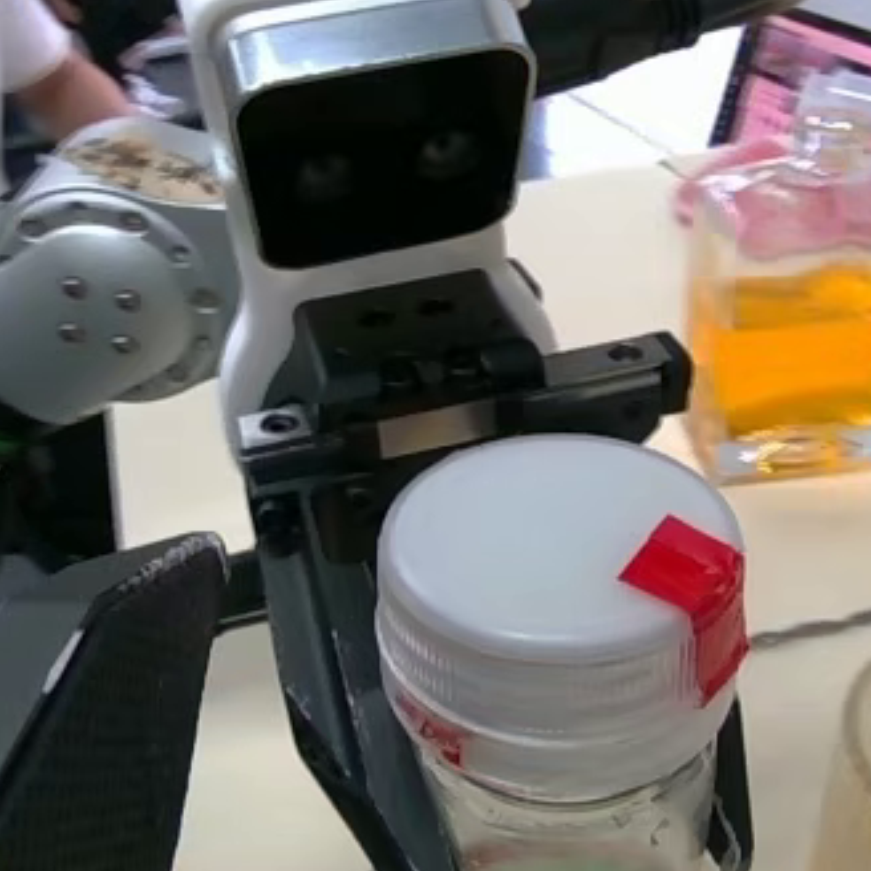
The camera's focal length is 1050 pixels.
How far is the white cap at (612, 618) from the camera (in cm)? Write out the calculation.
True size ≈ 3.5 cm
Endpoints: (378, 618), (742, 618)
Size in the image = 742 − 378 = 364 px
Depth = focal length × true size / size in the image = 1050 × 3.5 / 364 = 10.1 cm
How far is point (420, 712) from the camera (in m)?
0.102
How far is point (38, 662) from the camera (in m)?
0.069
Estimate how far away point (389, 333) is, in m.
0.162
